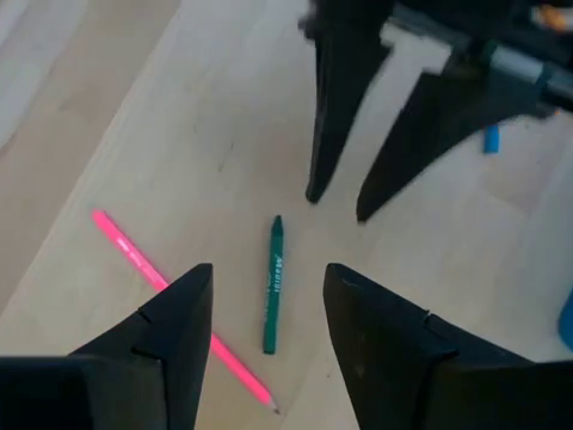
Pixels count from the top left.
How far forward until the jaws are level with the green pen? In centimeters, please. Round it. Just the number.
12
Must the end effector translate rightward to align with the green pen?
yes
